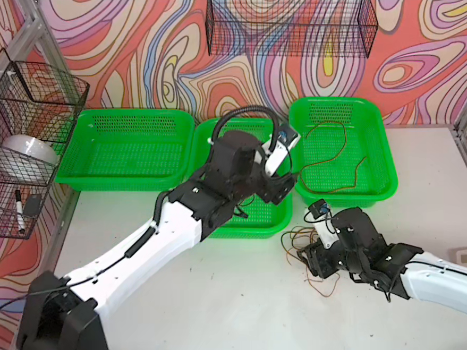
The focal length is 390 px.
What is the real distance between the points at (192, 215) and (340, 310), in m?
0.518
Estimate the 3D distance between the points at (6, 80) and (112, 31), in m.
0.307
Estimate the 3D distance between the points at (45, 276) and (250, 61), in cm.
82.0
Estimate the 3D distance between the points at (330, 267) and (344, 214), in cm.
14.0
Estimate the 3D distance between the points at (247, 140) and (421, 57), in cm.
74.2
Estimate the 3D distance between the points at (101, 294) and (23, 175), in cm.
43.6
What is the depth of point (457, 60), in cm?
111.9
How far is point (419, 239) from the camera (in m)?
0.993
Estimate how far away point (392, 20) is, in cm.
102.1
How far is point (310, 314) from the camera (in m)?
0.871
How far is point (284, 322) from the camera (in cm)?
84.8
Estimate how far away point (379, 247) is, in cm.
68.3
